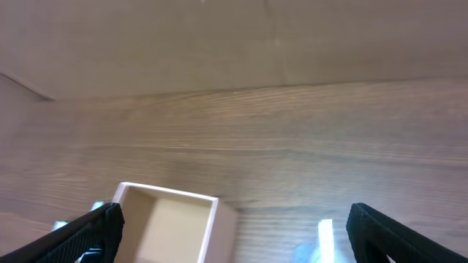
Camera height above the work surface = 41.7 cm.
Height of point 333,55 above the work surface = 7.9 cm.
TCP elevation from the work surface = 32.3 cm.
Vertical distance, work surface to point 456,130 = 0.0 cm.
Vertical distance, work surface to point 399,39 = 10.2 cm.
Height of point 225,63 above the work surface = 8.9 cm.
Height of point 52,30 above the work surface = 24.3 cm.
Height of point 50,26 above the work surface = 25.1 cm.
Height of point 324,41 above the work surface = 11.5 cm.
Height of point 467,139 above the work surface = 0.0 cm.
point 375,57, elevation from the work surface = 6.5 cm.
